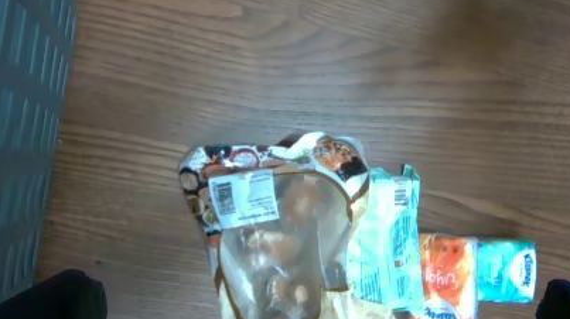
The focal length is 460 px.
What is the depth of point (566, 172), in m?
0.454
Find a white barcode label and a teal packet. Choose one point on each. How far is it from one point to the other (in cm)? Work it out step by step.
White barcode label: at (241, 192), depth ≈ 33.8 cm
Teal packet: at (505, 264), depth ≈ 40.0 cm
Gap in the image plane ≈ 23.2 cm
Depth gap = 40.0 - 33.8 = 6.2 cm
Distance = √(gap in the image plane² + depth gap²) = √(23.2² + 6.2²) = 24.0 cm
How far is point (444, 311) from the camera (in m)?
0.371
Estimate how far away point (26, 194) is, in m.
0.261
